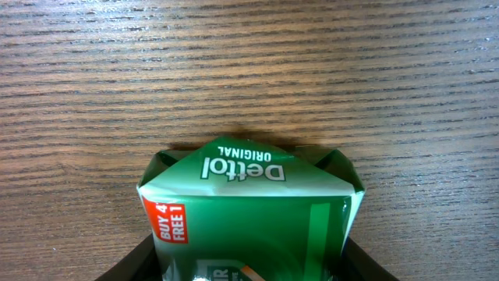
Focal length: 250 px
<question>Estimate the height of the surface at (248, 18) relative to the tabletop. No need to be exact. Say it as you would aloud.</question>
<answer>Zero millimetres.</answer>
